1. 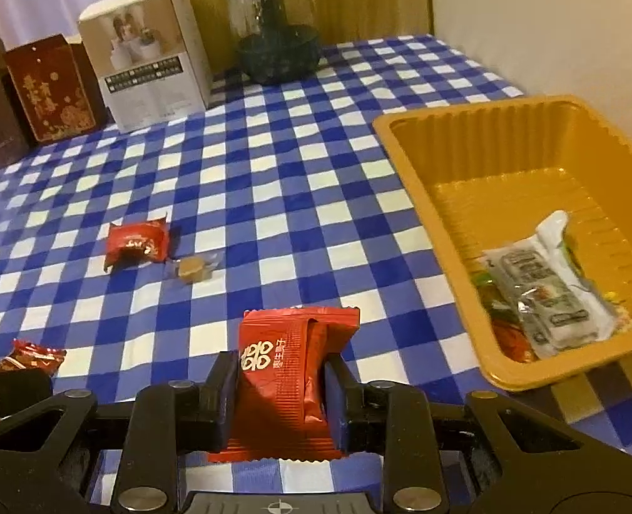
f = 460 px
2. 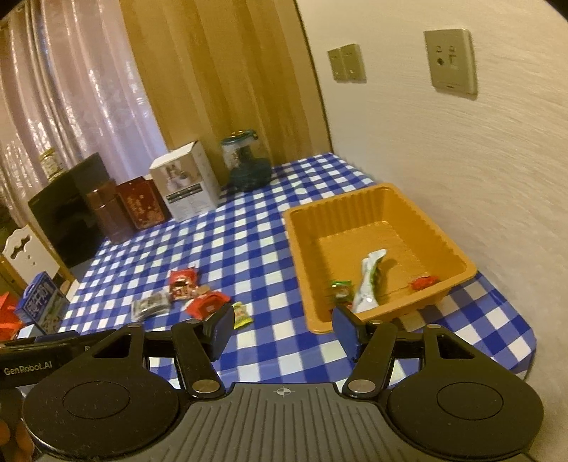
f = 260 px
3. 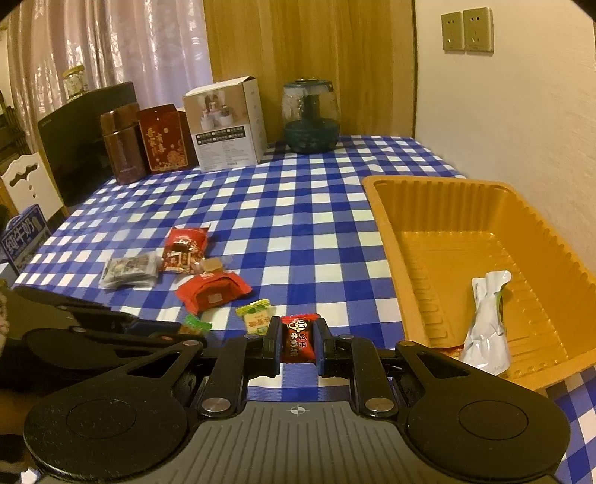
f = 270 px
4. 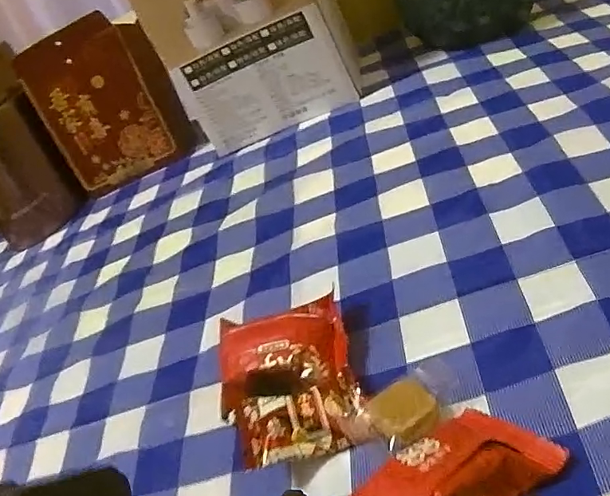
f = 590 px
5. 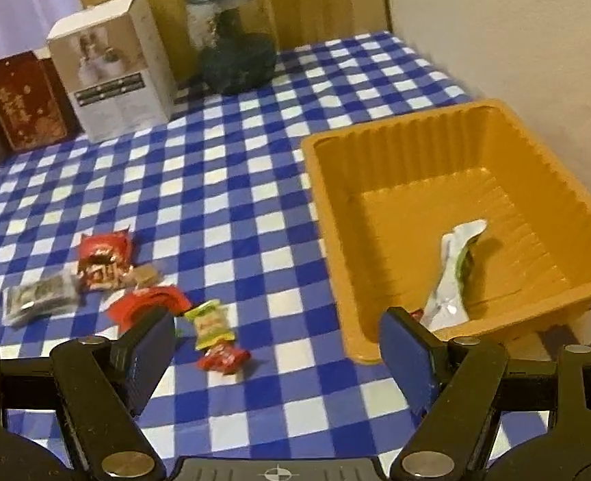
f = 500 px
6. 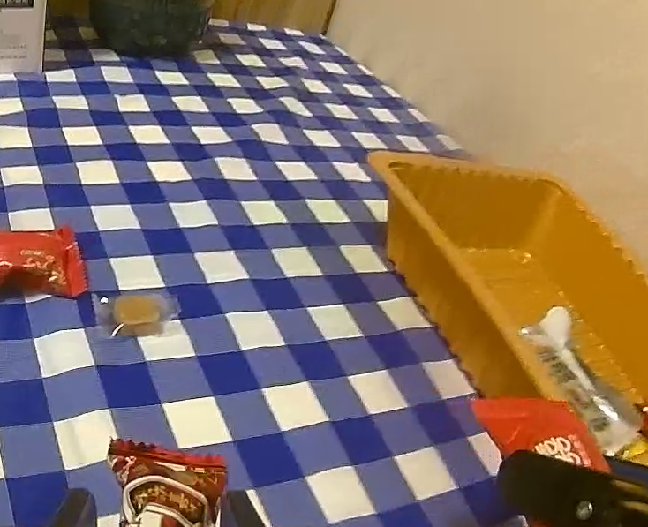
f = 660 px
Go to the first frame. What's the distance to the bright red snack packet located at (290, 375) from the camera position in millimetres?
132 millimetres

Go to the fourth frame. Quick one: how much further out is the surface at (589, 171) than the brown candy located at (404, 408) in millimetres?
82 millimetres

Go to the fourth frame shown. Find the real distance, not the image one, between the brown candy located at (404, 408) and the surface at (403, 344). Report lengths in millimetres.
45 millimetres

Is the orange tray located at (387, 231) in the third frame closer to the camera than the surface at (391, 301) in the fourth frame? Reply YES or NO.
YES

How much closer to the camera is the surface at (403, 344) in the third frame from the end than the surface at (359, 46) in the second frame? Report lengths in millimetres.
164 millimetres

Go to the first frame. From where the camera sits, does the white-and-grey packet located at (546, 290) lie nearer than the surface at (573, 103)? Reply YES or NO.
YES

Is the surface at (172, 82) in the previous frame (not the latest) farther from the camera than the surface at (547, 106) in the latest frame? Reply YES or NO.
YES

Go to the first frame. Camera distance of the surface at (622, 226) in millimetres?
332 millimetres

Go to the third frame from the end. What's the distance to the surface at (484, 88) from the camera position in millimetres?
416 millimetres

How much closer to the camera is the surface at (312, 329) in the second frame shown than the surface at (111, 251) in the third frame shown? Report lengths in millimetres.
95 millimetres

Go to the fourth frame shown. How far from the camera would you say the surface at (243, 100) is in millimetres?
493 millimetres

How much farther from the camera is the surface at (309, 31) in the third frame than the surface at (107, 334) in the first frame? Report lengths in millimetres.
157 millimetres

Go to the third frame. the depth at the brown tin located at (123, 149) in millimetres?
541 millimetres

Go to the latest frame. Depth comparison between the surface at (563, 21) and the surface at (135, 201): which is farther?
The surface at (563, 21)

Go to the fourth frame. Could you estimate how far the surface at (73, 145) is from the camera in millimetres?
546 millimetres

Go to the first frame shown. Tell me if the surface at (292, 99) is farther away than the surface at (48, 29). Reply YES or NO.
NO

